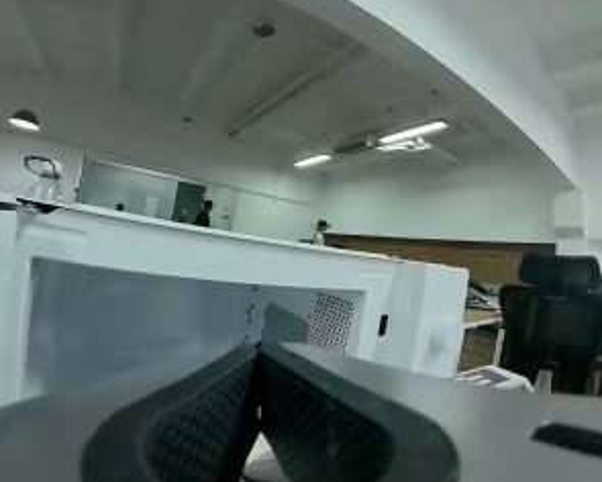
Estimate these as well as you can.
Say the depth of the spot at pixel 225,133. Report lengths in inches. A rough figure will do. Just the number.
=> 210
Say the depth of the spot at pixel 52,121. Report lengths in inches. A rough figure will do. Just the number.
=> 148
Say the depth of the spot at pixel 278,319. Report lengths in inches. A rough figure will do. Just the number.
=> 17
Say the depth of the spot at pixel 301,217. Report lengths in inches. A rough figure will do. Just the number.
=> 232
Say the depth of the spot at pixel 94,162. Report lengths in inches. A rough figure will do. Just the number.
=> 171
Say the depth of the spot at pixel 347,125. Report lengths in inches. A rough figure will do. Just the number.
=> 194
